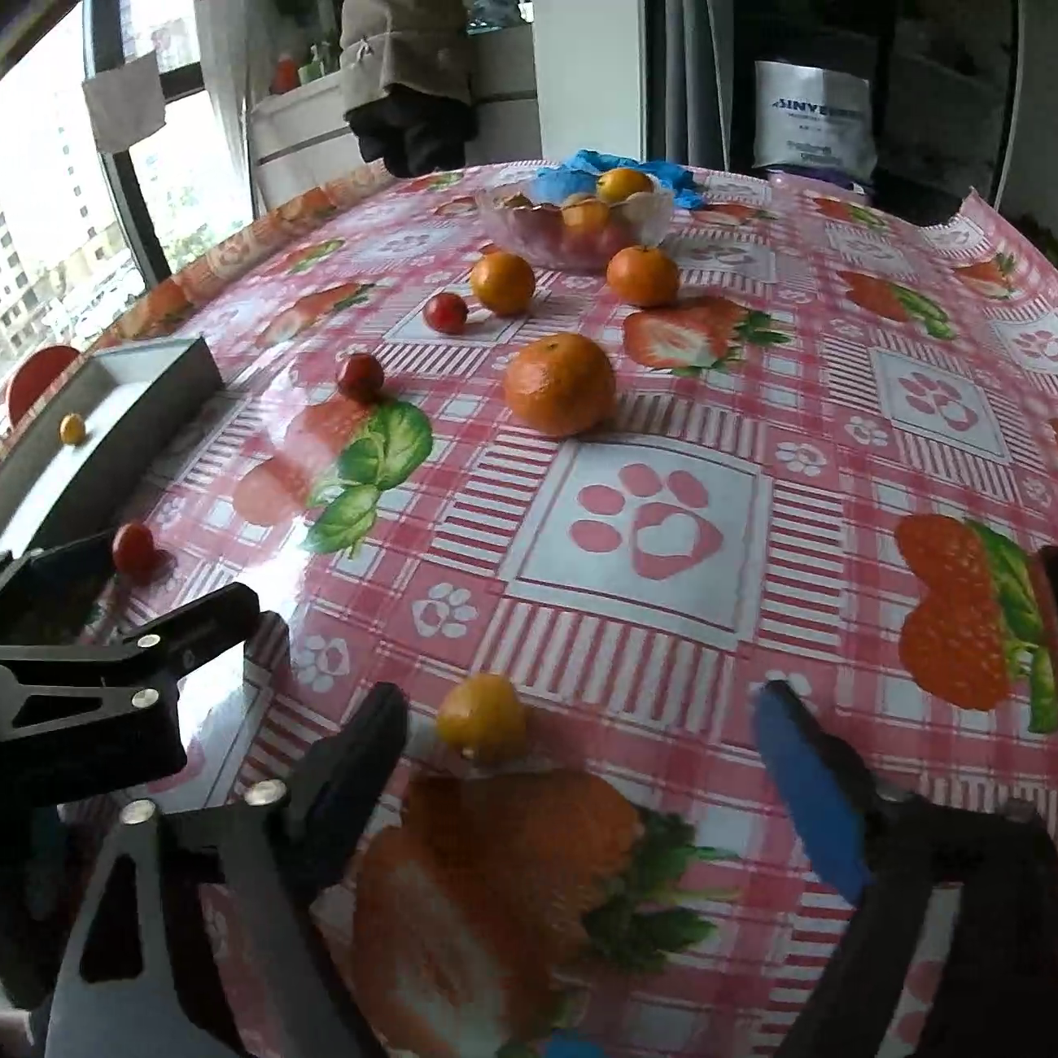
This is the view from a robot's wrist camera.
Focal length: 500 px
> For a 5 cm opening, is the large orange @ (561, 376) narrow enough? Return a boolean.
True
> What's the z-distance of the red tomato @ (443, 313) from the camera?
22.4 cm
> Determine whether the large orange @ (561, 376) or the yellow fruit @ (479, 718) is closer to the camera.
The yellow fruit
